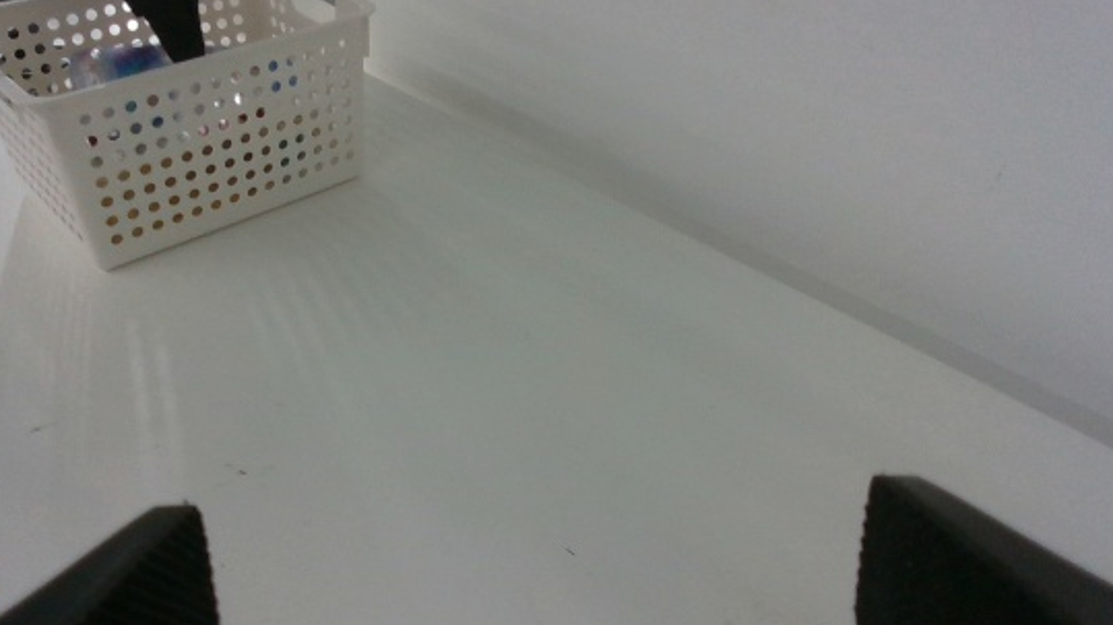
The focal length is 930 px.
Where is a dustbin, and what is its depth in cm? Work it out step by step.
Position in the image: (197, 128)
Opposite edges: (7, 145), (363, 74)
Apparent size = sqrt((363 - 7)^2 + (145 - 74)^2) = 363 px
Physical size ≈ 26.3 cm
Distance = focal length * physical size / apparent size = 930 * 26.3 / 363 = 67.4 cm
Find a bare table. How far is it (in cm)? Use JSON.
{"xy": [525, 374], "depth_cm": 58.8}
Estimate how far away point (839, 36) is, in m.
0.640
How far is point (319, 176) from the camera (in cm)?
76.5
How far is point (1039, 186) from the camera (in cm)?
59.1
